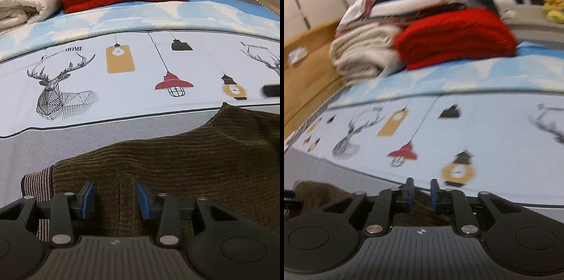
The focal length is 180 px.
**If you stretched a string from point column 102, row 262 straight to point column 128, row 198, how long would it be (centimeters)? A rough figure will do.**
13 centimetres.

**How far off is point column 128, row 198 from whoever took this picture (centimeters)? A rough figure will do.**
18 centimetres.

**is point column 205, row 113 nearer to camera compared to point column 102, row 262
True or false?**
False.

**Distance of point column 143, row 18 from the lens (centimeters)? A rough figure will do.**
52 centimetres.

